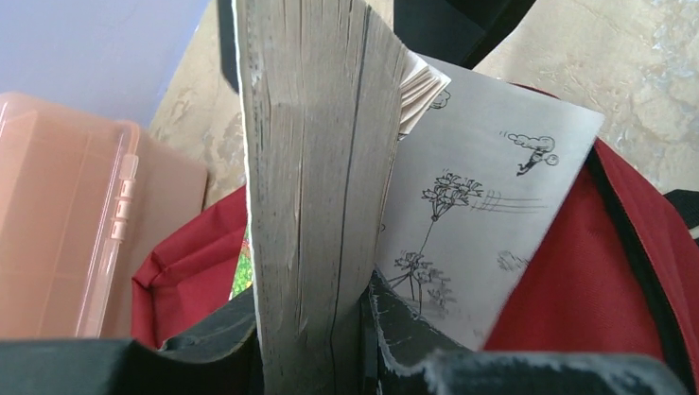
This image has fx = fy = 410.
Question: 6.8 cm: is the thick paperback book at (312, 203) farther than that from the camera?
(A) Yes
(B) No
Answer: A

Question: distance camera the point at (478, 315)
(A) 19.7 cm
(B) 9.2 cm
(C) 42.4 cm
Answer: A

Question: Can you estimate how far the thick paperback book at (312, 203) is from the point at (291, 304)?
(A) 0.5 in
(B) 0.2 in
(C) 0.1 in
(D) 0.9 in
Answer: D

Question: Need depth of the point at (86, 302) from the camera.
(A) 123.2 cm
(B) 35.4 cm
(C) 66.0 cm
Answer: B

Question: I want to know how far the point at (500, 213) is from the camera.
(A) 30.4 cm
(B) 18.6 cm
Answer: B

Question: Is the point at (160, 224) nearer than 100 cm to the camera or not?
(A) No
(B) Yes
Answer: B

